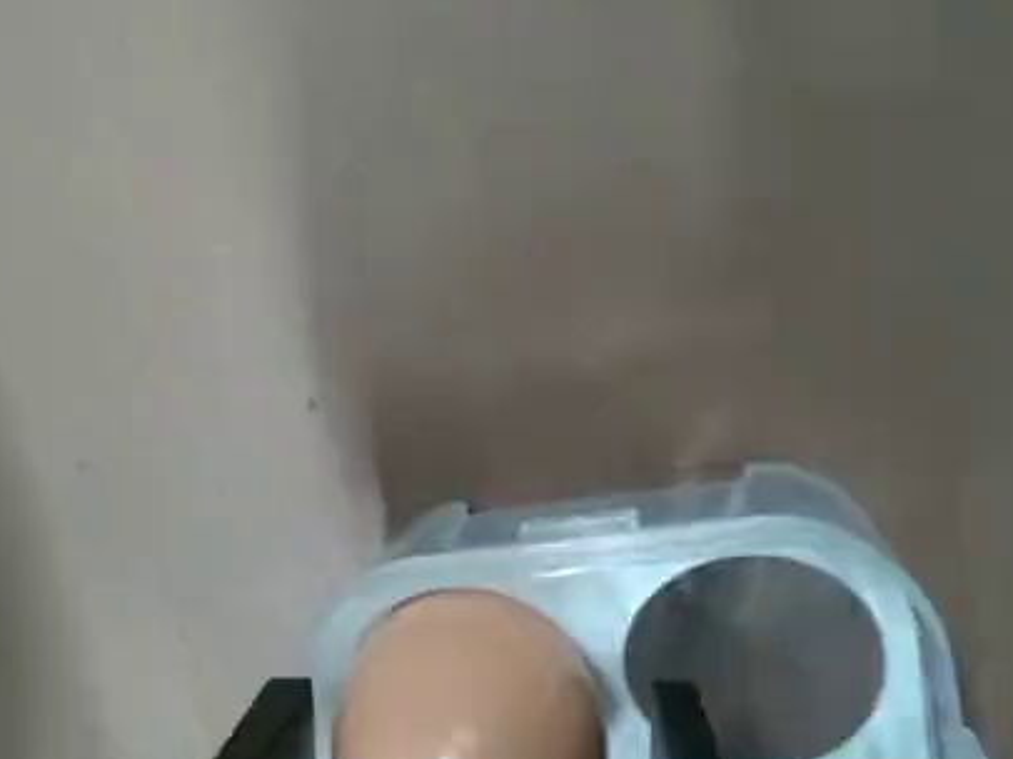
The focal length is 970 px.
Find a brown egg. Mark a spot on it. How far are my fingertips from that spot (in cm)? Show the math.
Where the fingertips would meet: pixel (484, 725), depth ≈ 15.6 cm
Brown egg: pixel (467, 740), depth ≈ 13.2 cm
Ahead = object depth − fingertip depth = 13.2 − 15.6 = -2.4 cm
Right of the fingertips ≈ -0.1 cm
Down from the fingertips ≈ -0.6 cm
Straight-line distance = √(ahead² + right² + down²) = √((-2.4)² + (-0.1)² + (-0.6)²) = 2.5 cm
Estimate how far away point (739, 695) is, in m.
0.173
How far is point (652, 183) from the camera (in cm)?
16.5
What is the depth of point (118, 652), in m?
0.206
